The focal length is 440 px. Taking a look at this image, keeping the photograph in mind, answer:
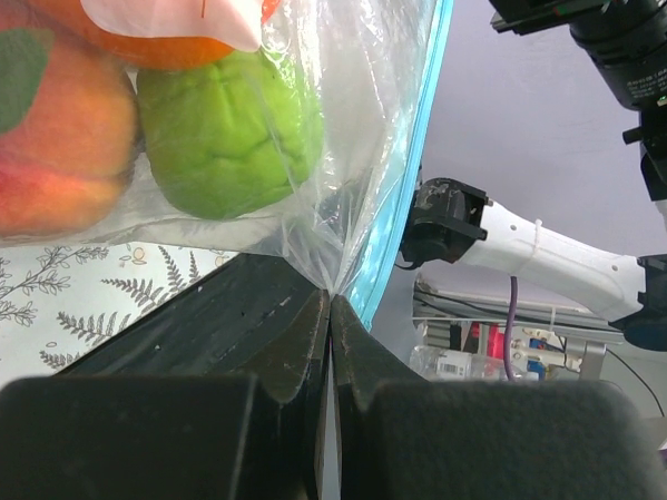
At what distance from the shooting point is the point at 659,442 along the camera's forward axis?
0.617 metres

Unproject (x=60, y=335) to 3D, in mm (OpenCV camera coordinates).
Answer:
(-139, 44, 221)

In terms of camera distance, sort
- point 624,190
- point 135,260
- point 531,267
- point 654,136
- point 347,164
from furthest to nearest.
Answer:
1. point 624,190
2. point 531,267
3. point 654,136
4. point 135,260
5. point 347,164

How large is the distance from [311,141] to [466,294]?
27.96 inches

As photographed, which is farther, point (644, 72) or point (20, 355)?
point (644, 72)

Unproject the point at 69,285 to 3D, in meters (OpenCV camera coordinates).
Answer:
(-0.136, 0.018, 0.223)

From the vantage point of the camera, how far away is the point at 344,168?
0.156 meters

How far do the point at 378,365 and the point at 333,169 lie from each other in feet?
0.287

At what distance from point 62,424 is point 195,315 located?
0.290 meters

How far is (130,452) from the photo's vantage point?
0.030 m

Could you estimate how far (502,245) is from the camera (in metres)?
0.460

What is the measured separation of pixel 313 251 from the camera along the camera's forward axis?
0.152 m

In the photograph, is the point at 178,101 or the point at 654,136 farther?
the point at 654,136

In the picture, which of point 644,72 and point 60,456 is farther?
point 644,72

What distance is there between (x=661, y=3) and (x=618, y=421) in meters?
0.288

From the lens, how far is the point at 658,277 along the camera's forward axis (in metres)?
0.463

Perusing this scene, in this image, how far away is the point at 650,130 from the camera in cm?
29.0

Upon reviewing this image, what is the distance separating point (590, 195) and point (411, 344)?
40.2cm

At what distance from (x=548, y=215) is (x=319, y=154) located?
26.71 inches

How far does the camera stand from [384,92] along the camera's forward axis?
0.158m

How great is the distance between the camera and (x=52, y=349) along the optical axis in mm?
218

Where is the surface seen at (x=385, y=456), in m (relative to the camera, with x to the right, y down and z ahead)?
(0.004, 0.015, 0.032)

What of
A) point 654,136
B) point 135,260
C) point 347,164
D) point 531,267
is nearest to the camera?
point 347,164
